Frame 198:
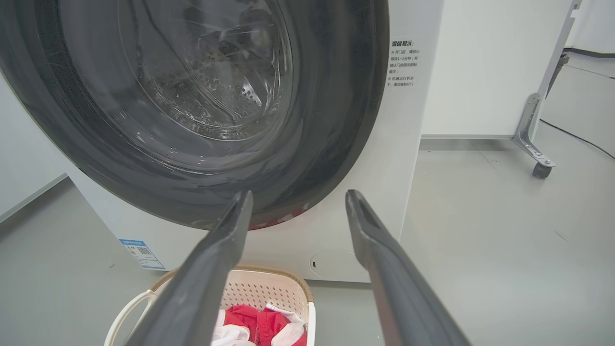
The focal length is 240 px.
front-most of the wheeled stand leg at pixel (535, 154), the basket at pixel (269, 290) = basket
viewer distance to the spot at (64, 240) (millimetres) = 798
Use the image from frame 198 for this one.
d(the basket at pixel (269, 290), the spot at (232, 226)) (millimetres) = 403
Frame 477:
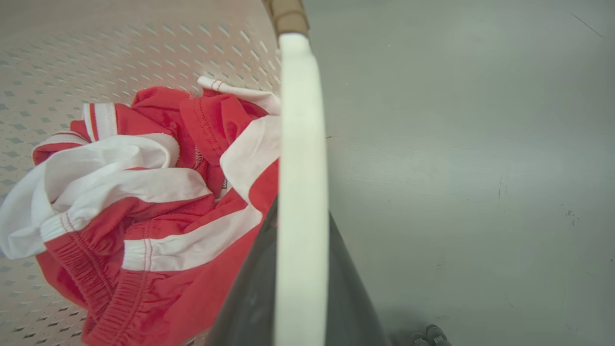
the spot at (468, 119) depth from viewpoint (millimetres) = 308
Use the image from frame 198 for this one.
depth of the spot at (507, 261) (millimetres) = 545
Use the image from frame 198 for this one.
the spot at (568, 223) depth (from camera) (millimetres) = 613
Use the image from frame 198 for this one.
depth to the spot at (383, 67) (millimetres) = 237
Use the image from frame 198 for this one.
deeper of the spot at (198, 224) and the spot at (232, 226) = spot at (198, 224)
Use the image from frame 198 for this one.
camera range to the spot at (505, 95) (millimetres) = 817
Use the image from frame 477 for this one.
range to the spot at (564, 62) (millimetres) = 287
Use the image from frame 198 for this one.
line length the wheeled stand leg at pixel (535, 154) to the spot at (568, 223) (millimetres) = 307
